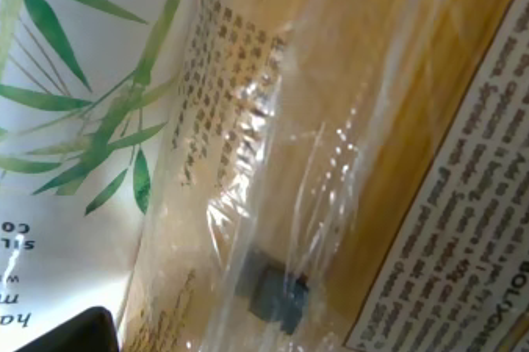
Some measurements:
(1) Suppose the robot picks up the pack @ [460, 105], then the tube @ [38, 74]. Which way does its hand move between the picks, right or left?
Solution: Left
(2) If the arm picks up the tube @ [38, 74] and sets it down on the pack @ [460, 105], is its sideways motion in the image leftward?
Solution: No
